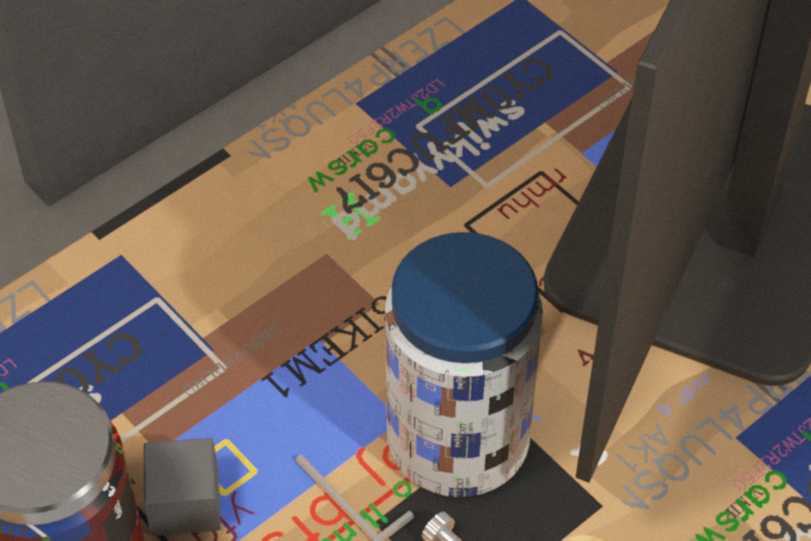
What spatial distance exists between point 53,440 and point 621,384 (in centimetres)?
29.0

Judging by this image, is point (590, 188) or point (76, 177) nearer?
point (590, 188)

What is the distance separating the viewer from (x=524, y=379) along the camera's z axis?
97.7 centimetres

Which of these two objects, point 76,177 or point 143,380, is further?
point 76,177

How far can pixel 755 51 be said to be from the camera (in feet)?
3.297

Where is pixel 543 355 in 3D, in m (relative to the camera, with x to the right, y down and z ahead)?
(0.083, 0.051, 1.111)

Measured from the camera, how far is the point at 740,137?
106.6 cm

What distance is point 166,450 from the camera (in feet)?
3.365

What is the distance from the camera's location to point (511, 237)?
1.164m

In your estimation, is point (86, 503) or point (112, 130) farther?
point (112, 130)

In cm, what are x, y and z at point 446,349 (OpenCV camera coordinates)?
(2.1, 4.0, 93.5)

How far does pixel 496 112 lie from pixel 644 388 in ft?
0.761

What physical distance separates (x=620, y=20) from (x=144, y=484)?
48.9 cm

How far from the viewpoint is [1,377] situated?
1.101m

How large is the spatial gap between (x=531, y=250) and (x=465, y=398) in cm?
21.6

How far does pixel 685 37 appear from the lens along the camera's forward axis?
2.468 ft

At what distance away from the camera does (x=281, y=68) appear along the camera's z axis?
7.765ft

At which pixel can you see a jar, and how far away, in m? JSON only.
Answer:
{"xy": [461, 363], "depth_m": 0.942}
